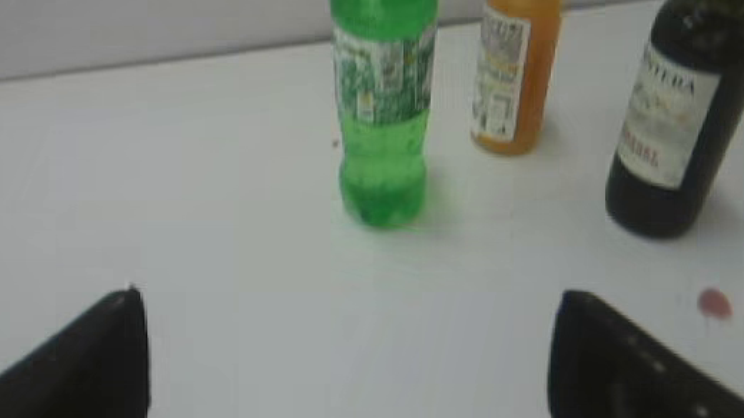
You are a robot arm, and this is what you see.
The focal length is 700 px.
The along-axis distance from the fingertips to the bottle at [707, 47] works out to 10.7 inches.
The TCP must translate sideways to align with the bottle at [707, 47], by 7.6 inches to the right.
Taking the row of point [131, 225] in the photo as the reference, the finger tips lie below it.
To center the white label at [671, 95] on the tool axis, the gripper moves 7.4 inches to the right and 1.4 inches down.
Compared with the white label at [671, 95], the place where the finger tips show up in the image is lower.
